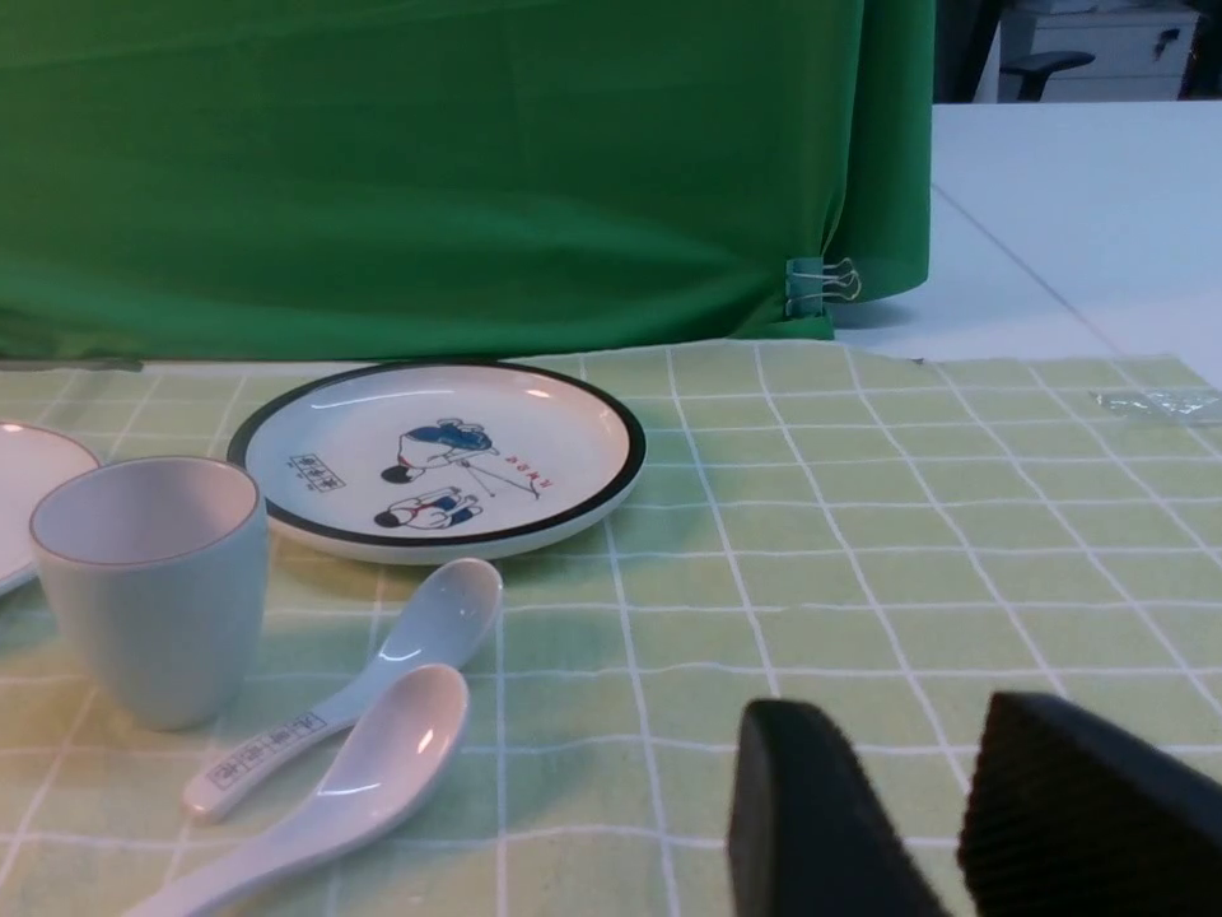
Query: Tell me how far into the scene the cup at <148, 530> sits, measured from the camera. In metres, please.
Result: It's 0.404 metres away.
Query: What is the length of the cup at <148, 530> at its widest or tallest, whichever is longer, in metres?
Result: 0.093 metres or so.
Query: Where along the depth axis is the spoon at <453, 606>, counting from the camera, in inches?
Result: Depth: 16.5 inches.
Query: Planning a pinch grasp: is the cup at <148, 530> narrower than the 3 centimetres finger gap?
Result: no
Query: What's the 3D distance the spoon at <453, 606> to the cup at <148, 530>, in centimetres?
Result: Looks like 11.1 centimetres.
